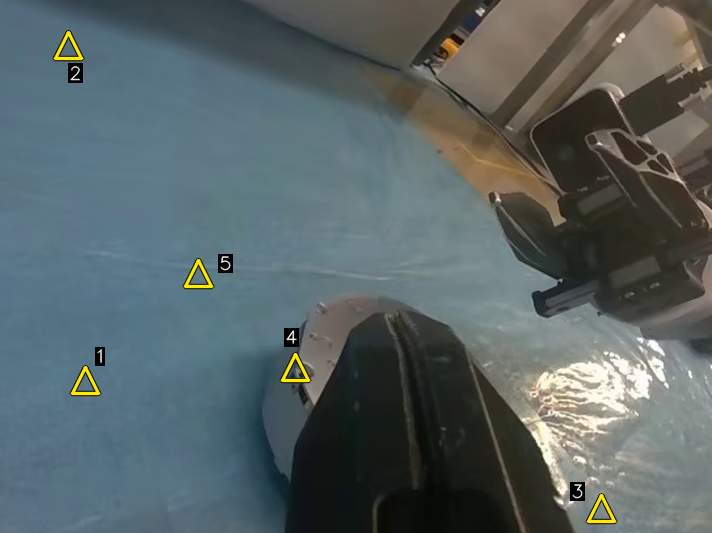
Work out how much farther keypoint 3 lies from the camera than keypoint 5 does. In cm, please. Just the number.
4.8
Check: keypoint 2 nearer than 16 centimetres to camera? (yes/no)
No.
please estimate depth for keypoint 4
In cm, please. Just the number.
17.3
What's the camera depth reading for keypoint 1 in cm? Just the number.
16.9
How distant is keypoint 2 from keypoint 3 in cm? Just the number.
43.4
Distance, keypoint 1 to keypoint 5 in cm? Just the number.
8.2
